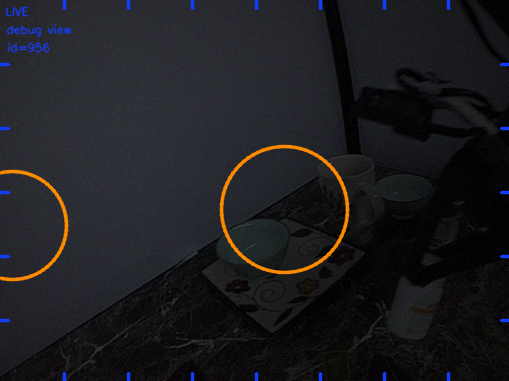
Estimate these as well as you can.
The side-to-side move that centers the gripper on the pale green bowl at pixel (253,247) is 2.0 inches to the left.
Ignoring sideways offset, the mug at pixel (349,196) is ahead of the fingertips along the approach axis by 14.5 inches.
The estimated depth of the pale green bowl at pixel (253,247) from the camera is 20.0 inches.
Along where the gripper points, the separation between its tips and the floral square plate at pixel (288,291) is 11.8 inches.
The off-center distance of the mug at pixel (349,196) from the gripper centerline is 3.9 inches to the right.
